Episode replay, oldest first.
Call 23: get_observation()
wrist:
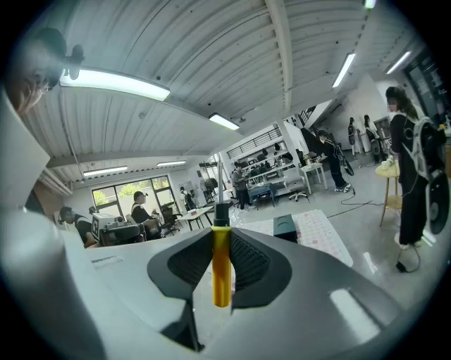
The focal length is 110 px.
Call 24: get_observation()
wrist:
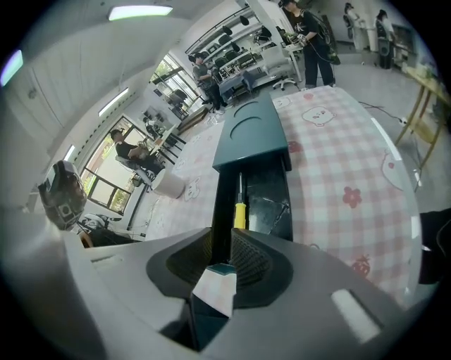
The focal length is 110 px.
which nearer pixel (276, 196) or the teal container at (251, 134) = pixel (276, 196)
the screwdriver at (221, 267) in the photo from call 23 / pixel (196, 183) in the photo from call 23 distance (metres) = 5.93
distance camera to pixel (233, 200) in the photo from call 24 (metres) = 0.22
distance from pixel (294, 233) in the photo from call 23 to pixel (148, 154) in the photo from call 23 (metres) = 3.55
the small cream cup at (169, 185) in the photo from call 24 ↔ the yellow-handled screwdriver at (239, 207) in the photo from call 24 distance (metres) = 0.26
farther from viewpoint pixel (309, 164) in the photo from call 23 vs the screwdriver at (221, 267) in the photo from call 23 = pixel (309, 164) in the photo from call 23
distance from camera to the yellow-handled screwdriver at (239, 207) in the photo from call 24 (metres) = 0.18
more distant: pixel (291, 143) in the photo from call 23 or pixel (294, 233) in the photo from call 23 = pixel (291, 143) in the photo from call 23
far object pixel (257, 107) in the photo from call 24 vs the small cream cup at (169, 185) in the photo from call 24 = small cream cup at (169, 185) in the photo from call 24
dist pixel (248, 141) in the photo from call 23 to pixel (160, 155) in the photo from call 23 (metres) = 5.33
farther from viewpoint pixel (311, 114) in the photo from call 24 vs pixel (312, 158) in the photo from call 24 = pixel (311, 114) in the photo from call 24
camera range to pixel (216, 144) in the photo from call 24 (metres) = 0.41
